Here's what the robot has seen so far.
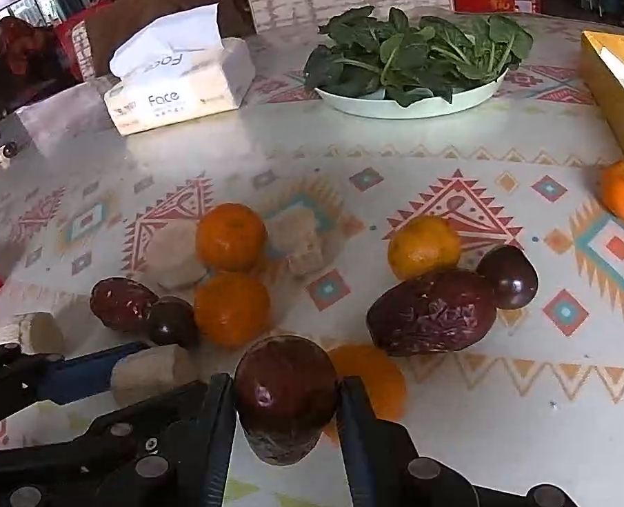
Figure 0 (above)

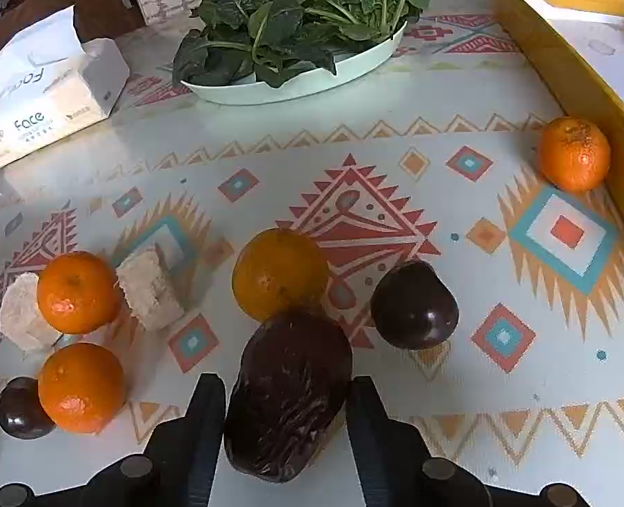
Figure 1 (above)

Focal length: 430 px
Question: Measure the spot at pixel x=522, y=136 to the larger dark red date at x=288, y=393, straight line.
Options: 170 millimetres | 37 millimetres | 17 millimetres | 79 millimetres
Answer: 170 millimetres

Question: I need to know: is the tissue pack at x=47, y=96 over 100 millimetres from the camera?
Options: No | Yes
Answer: Yes

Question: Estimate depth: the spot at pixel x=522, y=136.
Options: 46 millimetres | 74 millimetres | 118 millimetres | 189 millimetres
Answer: 189 millimetres

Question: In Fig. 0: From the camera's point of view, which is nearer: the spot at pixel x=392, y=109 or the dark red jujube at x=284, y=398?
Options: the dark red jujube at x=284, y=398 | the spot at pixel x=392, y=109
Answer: the dark red jujube at x=284, y=398

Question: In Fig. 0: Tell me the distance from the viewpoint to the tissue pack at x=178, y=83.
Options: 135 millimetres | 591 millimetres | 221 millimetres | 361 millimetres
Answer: 361 millimetres

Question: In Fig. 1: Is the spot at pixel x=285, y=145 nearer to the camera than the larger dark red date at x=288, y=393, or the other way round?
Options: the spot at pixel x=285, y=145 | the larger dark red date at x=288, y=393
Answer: the larger dark red date at x=288, y=393

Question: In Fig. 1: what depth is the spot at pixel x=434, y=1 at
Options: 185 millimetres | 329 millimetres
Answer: 329 millimetres

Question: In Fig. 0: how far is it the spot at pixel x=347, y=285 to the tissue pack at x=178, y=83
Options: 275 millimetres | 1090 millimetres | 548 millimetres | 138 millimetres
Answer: 275 millimetres

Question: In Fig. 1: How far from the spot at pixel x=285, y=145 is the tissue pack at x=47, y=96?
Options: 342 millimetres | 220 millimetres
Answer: 220 millimetres

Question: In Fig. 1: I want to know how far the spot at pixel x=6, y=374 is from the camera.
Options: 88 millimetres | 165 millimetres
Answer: 165 millimetres

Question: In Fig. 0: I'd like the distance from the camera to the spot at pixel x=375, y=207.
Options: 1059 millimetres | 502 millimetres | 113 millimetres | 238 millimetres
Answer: 238 millimetres

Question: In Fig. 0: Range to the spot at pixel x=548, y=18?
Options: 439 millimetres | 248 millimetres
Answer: 439 millimetres

